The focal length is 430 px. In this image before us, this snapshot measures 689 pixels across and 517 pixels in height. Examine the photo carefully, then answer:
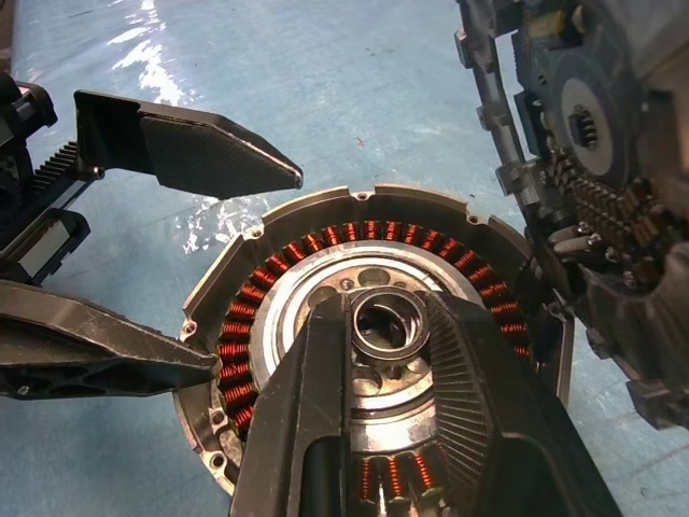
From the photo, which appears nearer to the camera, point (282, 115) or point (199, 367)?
point (199, 367)

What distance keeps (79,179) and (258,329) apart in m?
0.083

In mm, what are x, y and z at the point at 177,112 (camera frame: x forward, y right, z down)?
(120, -46, -43)

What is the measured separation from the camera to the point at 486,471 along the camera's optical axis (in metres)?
0.061

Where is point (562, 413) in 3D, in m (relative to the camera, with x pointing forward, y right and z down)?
(0.063, 0.034, 0.023)

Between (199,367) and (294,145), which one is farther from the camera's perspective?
(294,145)

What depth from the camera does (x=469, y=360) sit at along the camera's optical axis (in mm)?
70

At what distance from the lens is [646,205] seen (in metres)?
0.059

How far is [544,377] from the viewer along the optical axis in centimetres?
9.7

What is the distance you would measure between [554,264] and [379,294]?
4.0cm

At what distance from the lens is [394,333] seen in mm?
106

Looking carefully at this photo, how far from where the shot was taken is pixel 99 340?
84mm

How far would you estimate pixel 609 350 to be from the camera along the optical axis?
0.074 meters

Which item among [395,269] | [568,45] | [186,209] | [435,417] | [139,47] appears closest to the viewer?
[568,45]

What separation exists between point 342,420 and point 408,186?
80mm

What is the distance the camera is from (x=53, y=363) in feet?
0.275

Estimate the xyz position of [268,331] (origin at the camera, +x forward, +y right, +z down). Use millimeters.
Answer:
(106, -18, 18)

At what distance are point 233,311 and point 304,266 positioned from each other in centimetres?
2.2

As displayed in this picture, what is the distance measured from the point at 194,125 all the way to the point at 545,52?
0.299 ft

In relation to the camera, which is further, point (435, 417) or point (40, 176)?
point (40, 176)

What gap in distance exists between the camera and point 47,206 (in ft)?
0.425

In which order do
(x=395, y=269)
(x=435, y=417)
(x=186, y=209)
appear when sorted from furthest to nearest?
(x=186, y=209) > (x=395, y=269) > (x=435, y=417)

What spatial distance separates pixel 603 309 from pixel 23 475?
0.565ft
